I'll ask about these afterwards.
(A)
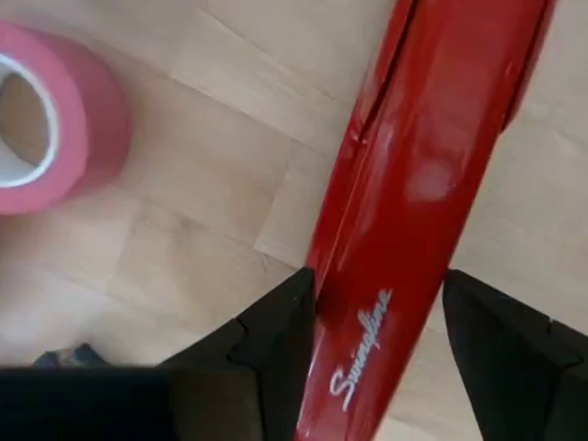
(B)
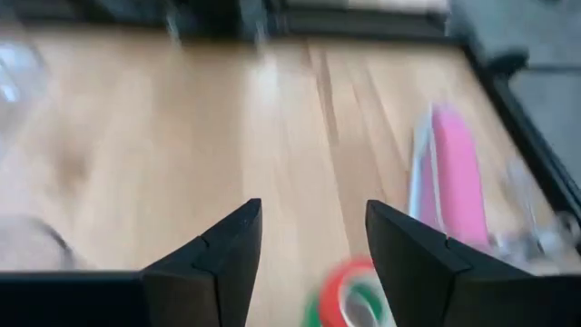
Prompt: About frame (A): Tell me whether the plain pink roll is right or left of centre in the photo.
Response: left

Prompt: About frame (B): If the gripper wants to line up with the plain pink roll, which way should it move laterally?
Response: right

